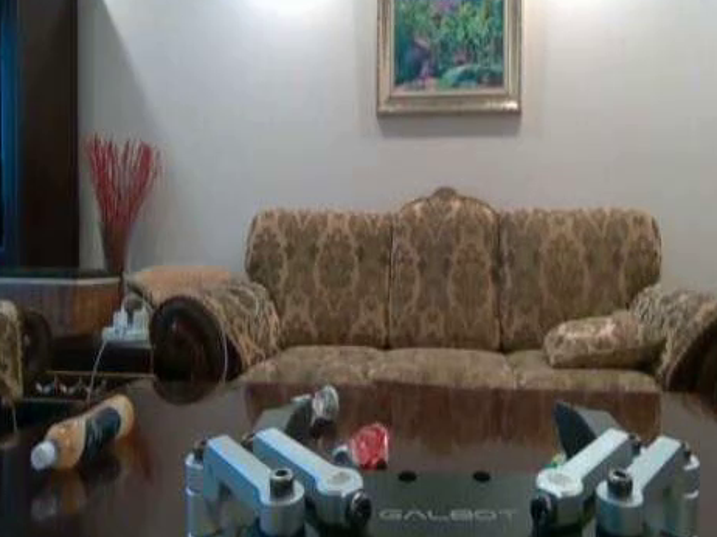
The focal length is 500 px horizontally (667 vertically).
What's your best estimate of how long the tan bottle @ (x=79, y=438) is? No need to be exact. Don't use digits.
two hundred one millimetres
